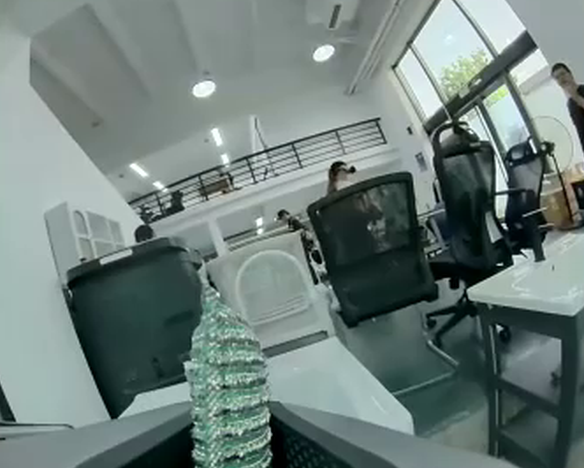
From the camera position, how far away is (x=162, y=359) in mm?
840

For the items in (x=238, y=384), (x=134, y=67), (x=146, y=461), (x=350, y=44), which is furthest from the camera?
(x=350, y=44)

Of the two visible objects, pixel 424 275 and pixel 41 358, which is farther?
pixel 424 275

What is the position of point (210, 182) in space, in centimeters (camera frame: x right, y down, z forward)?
(-200.6, -133.4, 639.7)

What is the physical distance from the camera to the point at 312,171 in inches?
257.67

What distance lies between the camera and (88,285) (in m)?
0.81

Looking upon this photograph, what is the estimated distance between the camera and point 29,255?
2.059ft

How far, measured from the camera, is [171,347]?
86.5 centimetres

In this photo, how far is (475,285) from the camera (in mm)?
856

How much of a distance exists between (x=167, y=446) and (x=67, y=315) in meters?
1.03

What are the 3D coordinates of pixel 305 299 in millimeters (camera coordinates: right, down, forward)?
(67, 309, 1227)

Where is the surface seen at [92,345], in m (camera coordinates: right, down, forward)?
(-0.754, 0.412, 0.769)

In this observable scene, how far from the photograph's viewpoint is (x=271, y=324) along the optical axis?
3.920ft

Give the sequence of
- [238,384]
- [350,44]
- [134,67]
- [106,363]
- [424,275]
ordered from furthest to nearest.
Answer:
[350,44] → [134,67] → [424,275] → [106,363] → [238,384]

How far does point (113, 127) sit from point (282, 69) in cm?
424.8

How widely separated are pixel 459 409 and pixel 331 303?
0.74m

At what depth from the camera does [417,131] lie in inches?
231.04

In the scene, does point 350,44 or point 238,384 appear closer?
point 238,384

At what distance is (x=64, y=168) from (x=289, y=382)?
124.12 inches

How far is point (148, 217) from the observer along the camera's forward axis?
580.3 centimetres

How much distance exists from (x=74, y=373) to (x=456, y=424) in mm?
1400

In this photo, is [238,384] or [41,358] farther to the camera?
[41,358]

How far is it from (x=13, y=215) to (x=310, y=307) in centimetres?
126.5
